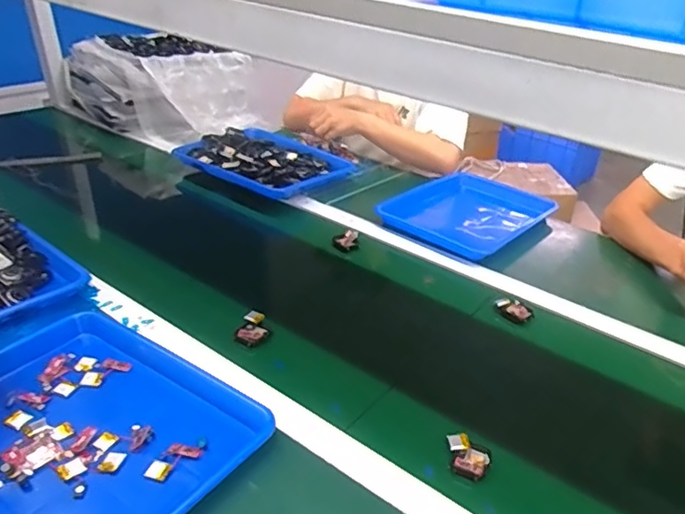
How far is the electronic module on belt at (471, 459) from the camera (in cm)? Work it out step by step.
Edge pixels: (467, 435), (467, 479)
Physical size: about 4.7 cm
Size in pixels = 479 - 435 = 44 px
Focal length: about 550 px
Depth = focal length * physical size / size in pixels = 550 * 4.7 / 44 = 58.8 cm
